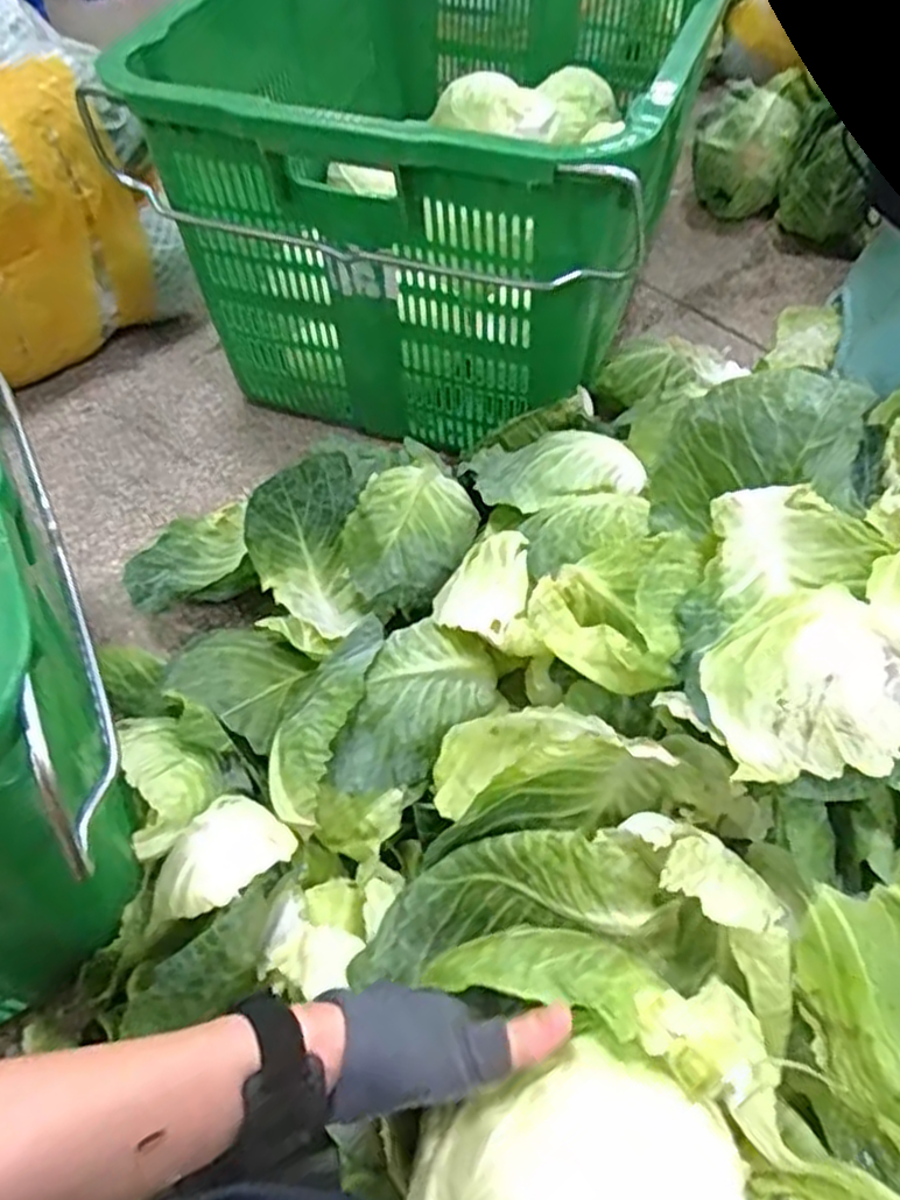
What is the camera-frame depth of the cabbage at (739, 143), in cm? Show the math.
Edge pixels: (743, 81), (743, 220)
Physical span across the line of sight ~ 19.9 cm
Apparent span = 220 - 81 = 139 px
Focal length ~ 840 px
Distance from the camera = focal length * physical span / apparent span = 840 * 19.9 / 139 = 120.3 cm
